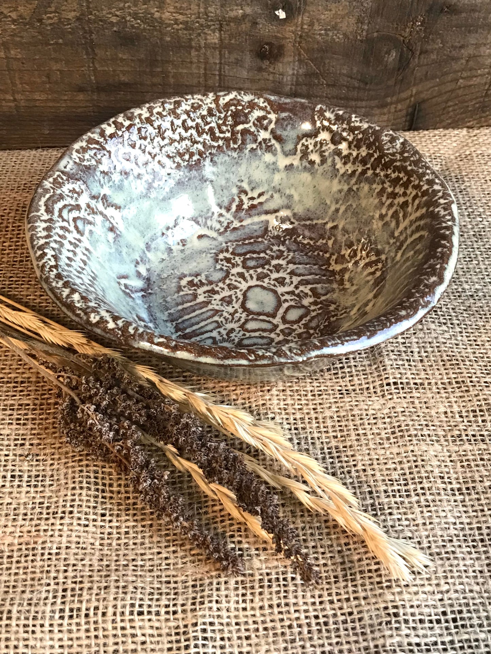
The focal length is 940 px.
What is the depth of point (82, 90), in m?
0.442
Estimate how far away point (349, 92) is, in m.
0.455
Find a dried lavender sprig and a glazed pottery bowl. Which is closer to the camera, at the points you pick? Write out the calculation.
Dried lavender sprig: at (196, 456), depth: about 29.5 cm
Glazed pottery bowl: at (243, 232), depth: about 38.9 cm
Depths: 29.5 < 38.9
Closer to the camera: dried lavender sprig
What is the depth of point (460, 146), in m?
0.461
